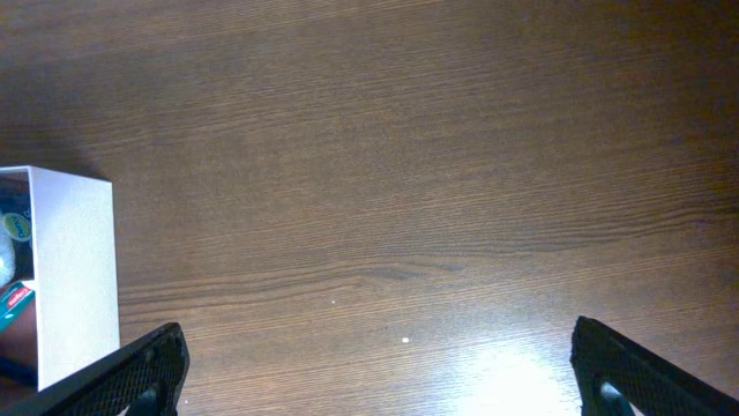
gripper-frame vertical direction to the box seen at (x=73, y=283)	down
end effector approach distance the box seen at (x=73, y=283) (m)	0.18
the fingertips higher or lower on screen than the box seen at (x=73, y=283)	lower
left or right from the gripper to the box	left
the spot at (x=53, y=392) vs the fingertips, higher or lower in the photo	lower
